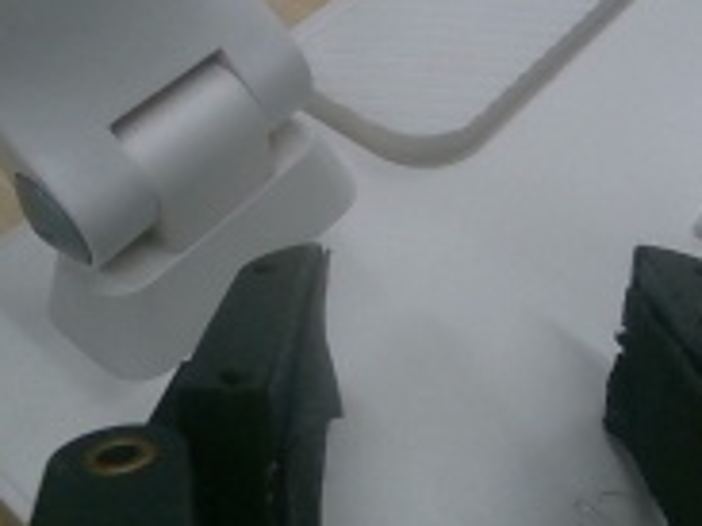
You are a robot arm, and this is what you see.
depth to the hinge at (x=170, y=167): 0.104 m
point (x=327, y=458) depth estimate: 0.106 m
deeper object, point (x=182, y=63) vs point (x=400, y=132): point (x=400, y=132)
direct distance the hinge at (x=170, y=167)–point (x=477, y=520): 0.057 m
